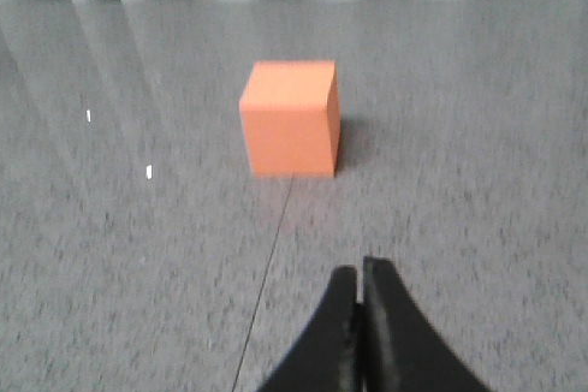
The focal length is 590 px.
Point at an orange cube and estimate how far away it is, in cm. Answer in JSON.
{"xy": [289, 104], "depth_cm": 39.3}
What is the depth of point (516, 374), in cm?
29.5
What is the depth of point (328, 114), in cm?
40.5
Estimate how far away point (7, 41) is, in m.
0.627
